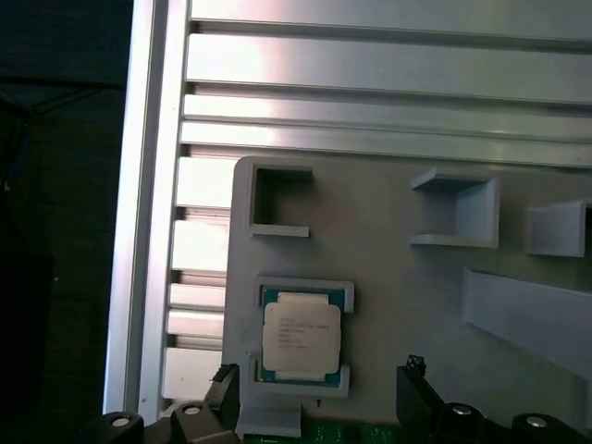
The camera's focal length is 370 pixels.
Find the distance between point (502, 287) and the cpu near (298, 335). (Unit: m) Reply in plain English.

Point (502, 287) and the cpu near (298, 335) are 0.107 meters apart.

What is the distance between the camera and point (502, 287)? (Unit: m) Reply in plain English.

Point (502, 287) sits 0.179 meters from the camera.

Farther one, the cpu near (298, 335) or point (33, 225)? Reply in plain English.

Between the cpu near (298, 335) and point (33, 225), the object deeper in the scene is point (33, 225).

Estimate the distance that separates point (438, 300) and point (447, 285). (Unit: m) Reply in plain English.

The segment joining point (438, 300) and point (447, 285) has a length of 0.010 meters.

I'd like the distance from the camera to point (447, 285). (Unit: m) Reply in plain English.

The estimated depth of point (447, 285) from the camera is 0.218 meters.

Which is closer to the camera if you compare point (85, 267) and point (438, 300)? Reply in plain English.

Comparing point (85, 267) and point (438, 300), the smaller distance from the camera belongs to point (438, 300).

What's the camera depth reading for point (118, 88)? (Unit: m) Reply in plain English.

Along the camera's viewing axis, point (118, 88) is 1.026 meters out.

